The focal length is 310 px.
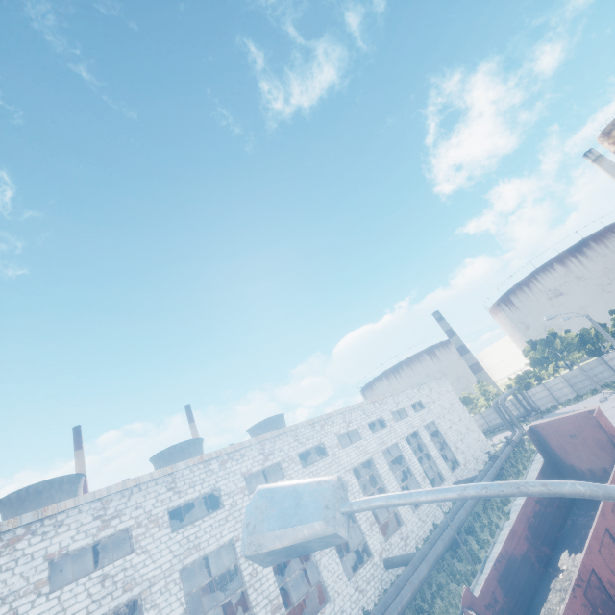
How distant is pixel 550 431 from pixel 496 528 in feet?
42.2

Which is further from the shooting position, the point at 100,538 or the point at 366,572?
the point at 366,572

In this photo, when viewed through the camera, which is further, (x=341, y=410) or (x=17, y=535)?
(x=341, y=410)

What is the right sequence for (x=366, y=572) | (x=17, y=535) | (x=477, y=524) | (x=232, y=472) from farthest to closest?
(x=477, y=524), (x=366, y=572), (x=232, y=472), (x=17, y=535)

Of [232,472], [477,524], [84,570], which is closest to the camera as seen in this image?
[232,472]

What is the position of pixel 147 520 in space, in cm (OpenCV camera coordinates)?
(-751, 999, 1443)

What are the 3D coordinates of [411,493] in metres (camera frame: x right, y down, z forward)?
(0.65, 1.15, 1.91)

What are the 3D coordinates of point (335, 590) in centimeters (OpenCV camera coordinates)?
(163, 1623, 1764)

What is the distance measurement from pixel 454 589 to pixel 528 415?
45.3 meters

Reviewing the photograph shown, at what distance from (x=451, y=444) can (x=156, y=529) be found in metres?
31.5

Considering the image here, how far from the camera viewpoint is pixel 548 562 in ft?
32.9

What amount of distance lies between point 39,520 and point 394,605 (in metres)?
16.1

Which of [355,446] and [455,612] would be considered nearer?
[455,612]

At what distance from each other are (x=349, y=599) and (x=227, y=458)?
10.7 meters

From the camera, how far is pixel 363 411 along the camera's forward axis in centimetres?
2897

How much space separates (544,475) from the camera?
1140cm

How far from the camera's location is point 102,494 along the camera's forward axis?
45.3ft

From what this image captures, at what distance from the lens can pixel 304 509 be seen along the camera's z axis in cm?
214

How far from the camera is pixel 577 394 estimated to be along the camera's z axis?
156 ft

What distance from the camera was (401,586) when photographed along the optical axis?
54.0 feet

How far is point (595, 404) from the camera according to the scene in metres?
38.5

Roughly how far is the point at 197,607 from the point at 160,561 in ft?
67.9

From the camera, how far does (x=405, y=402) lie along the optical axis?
3441cm
